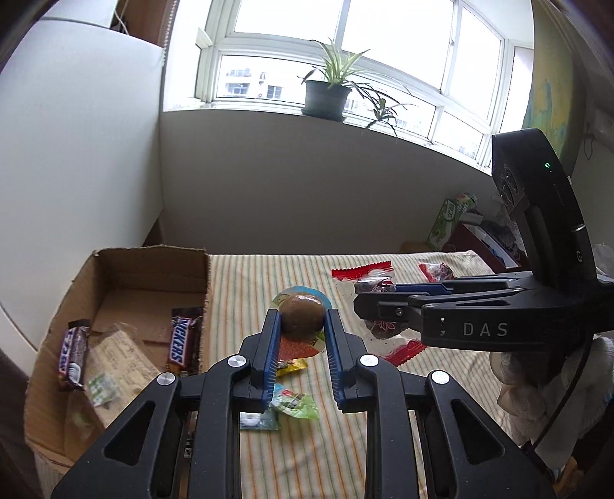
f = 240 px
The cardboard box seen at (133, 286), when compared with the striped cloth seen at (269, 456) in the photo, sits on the left.
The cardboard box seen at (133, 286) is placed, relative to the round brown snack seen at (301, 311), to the left in this shot.
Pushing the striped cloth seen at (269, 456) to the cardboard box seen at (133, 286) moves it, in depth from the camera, farther
